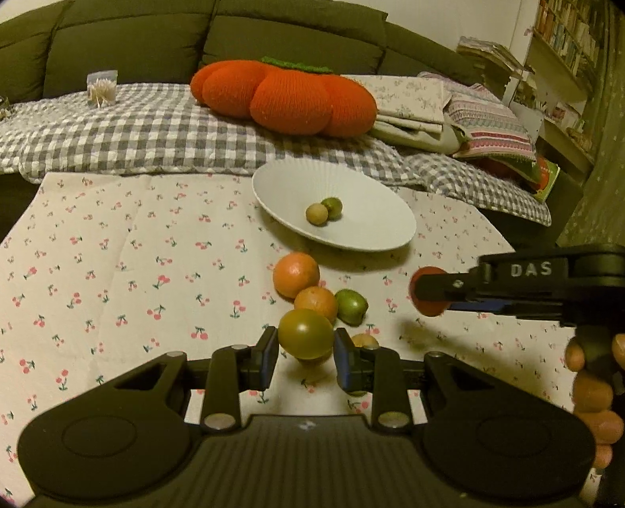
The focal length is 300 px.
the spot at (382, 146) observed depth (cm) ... 58.1
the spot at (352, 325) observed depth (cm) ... 25.7
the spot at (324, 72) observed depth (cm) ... 48.9
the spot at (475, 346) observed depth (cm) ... 26.3
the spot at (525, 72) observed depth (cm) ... 104.6
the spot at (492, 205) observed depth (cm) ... 61.1
